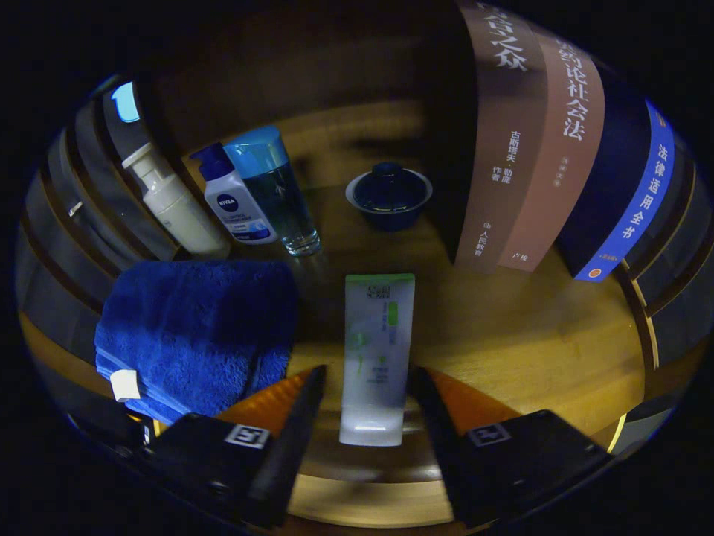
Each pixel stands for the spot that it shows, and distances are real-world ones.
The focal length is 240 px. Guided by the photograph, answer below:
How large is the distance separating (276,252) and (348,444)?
20.3 cm

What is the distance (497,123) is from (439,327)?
148 millimetres

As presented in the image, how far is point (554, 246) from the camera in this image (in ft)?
0.58

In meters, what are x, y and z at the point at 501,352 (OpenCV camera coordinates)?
(0.098, 0.065, 0.135)

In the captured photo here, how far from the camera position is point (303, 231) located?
208mm

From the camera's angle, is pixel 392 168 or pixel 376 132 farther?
pixel 376 132

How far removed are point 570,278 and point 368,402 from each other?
202 mm

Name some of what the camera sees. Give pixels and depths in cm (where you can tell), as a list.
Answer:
- countertop [543, 350]: 12.6 cm
- towel [202, 335]: 11.5 cm
- tube [377, 350]

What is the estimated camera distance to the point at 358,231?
0.753 ft

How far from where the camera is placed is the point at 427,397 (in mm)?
107

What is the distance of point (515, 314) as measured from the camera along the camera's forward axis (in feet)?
0.49

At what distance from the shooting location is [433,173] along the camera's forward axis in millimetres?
265

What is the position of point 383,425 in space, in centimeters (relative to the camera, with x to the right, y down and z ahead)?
(1.4, 10.2, 11.0)

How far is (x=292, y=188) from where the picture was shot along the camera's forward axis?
6.98 inches

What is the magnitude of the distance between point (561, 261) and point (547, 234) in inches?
2.72

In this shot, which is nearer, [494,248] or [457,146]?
[494,248]

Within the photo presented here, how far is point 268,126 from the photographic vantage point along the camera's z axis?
0.478ft

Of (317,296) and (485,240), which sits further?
(317,296)
